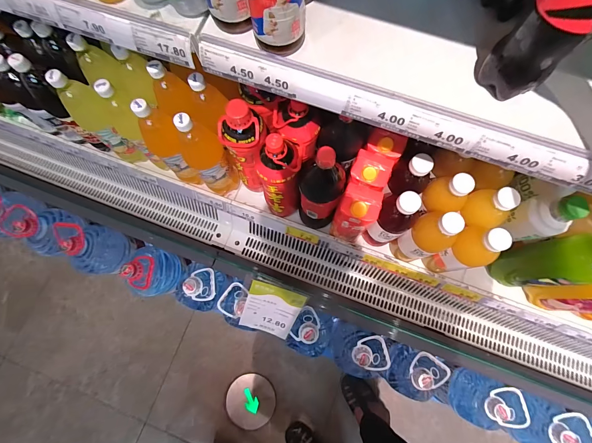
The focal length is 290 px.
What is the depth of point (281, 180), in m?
0.580
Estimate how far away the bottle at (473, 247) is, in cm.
60.1
